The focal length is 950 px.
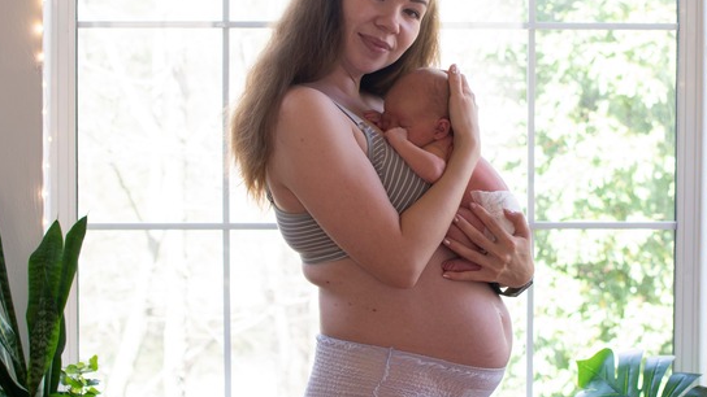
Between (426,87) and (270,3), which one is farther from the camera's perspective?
(270,3)

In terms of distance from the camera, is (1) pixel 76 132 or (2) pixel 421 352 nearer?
(2) pixel 421 352

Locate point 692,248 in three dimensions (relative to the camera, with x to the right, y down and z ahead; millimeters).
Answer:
(878, 130, 2406)

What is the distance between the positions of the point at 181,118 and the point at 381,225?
109 centimetres

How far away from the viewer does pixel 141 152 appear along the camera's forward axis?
2.44 meters

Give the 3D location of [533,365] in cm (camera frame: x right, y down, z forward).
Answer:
(47, 44, 246)

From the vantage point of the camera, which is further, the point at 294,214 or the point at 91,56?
the point at 91,56

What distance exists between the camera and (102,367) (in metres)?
2.46

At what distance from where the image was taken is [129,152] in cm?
244

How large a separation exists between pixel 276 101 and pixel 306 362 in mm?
1045

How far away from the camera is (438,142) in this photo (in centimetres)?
166

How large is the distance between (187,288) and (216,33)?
2.15 feet

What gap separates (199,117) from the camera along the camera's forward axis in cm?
243

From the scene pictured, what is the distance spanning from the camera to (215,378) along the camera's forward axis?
246 cm

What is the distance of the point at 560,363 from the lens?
2.46 metres

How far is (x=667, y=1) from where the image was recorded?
2415 mm

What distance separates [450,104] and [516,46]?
2.78 ft

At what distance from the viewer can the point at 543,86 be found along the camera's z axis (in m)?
2.43

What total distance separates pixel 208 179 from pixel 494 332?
1.06 meters

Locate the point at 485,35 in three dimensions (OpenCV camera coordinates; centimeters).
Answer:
(34, -42, 243)

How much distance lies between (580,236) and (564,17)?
573 mm
